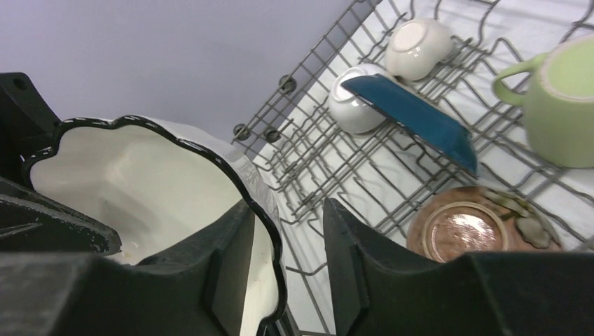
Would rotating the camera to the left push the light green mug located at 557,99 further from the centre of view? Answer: yes
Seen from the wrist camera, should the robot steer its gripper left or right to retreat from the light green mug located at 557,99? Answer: left
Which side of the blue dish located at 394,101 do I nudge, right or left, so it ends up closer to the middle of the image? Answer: right
